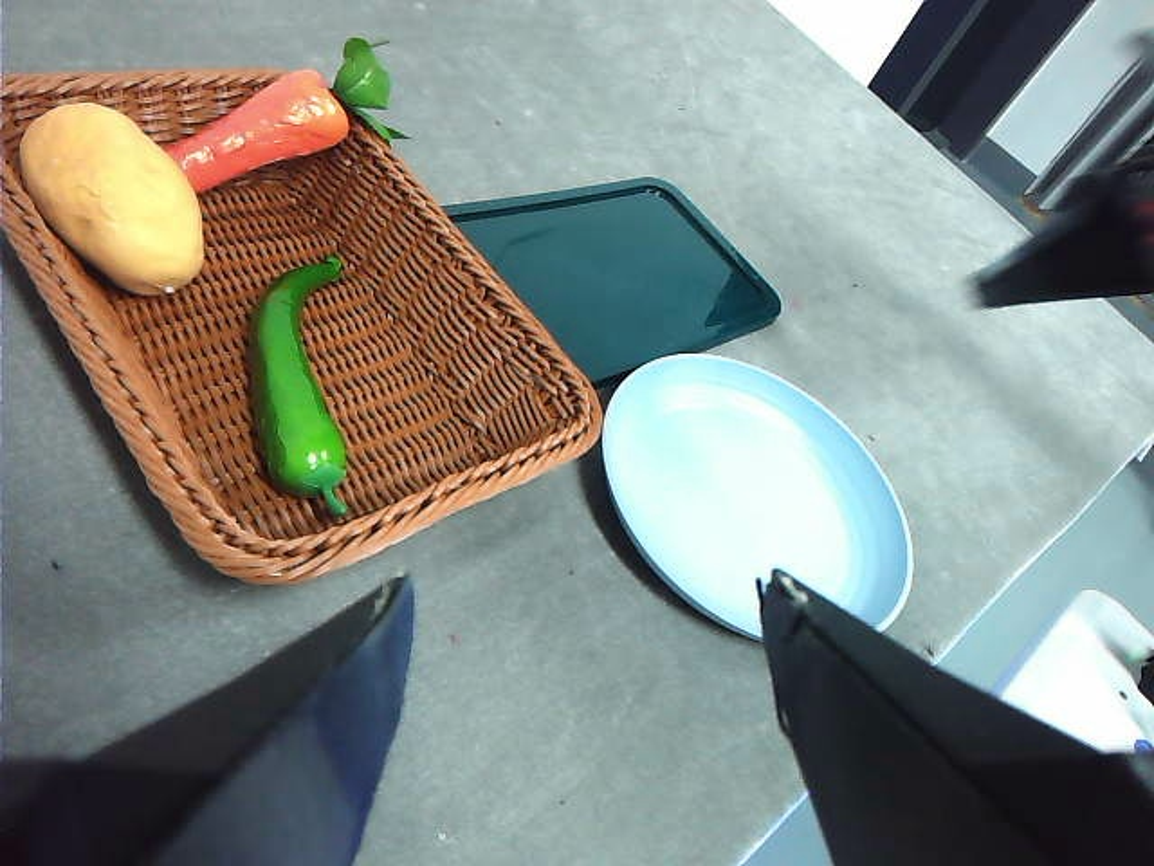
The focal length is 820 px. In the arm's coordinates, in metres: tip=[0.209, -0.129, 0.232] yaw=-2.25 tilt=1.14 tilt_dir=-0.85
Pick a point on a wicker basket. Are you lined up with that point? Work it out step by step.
Wicker basket: pixel (458, 401)
Where the gripper would land if it went straight down: below the picture
Offset right in the picture ≈ -0.001 m
Offset up in the picture ≈ 0.236 m
Picture right, in the arm's axes = (cos(yaw), sin(yaw)) = (cos(-2.25), sin(-2.25)) = (-0.628, -0.778)
Picture up, in the arm's axes = (-sin(yaw), cos(yaw)) = (0.778, -0.628)
Move = offset right * picture right + offset up * picture up = -0.001 * (-0.628, -0.778) + 0.236 * (0.778, -0.628) = (0.184, -0.147) m
Goal = tip + move = (0.209, -0.129) + (0.184, -0.147) = (0.393, -0.276) m
Length of the move = sqrt(0.184^2 + (-0.147)^2) = 0.236 m
Lined up (within 0.02 m)? 0.236 >= 0.02, so no
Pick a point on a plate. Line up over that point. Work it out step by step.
Plate: pixel (740, 479)
Where the gripper would land if it went straight down: below the picture
Offset right in the picture ≈ 0.178 m
Offset up in the picture ≈ 0.251 m
Picture right, in the arm's axes = (cos(yaw), sin(yaw)) = (cos(-2.25), sin(-2.25)) = (-0.628, -0.778)
Picture up, in the arm's axes = (-sin(yaw), cos(yaw)) = (0.778, -0.628)
Move = offset right * picture right + offset up * picture up = 0.178 * (-0.628, -0.778) + 0.251 * (0.778, -0.628) = (0.083, -0.296) m
Goal = tip + move = (0.209, -0.129) + (0.083, -0.296) = (0.292, -0.425) m
Length of the move = sqrt(0.083^2 + (-0.296)^2) = 0.307 m
Lined up before moving (within 0.02 m)? 0.307 >= 0.02, so no
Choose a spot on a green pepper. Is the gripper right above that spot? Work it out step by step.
Green pepper: pixel (302, 442)
Where the gripper would land if it went straight down: below the picture
Offset right in the picture ≈ -0.066 m
Offset up in the picture ≈ 0.163 m
Picture right, in the arm's axes = (cos(yaw), sin(yaw)) = (cos(-2.25), sin(-2.25)) = (-0.628, -0.778)
Picture up, in the arm's axes = (-sin(yaw), cos(yaw)) = (0.778, -0.628)
Move = offset right * picture right + offset up * picture up = -0.066 * (-0.628, -0.778) + 0.163 * (0.778, -0.628) = (0.168, -0.051) m
Goal = tip + move = (0.209, -0.129) + (0.168, -0.051) = (0.377, -0.180) m
Length of the move = sqrt(0.168^2 + (-0.051)^2) = 0.176 m
Lined up (within 0.02 m)? 0.176 >= 0.02, so no
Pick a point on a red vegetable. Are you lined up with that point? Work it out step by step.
Red vegetable: pixel (294, 118)
Where the gripper would land if it went straight down: below the picture
Offset right in the picture ≈ -0.116 m
Offset up in the picture ≈ 0.346 m
Picture right, in the arm's axes = (cos(yaw), sin(yaw)) = (cos(-2.25), sin(-2.25)) = (-0.628, -0.778)
Picture up, in the arm's axes = (-sin(yaw), cos(yaw)) = (0.778, -0.628)
Move = offset right * picture right + offset up * picture up = -0.116 * (-0.628, -0.778) + 0.346 * (0.778, -0.628) = (0.342, -0.127) m
Goal = tip + move = (0.209, -0.129) + (0.342, -0.127) = (0.551, -0.256) m
Length of the move = sqrt(0.342^2 + (-0.127)^2) = 0.365 m
Lined up (within 0.02 m)? 0.365 >= 0.02, so no
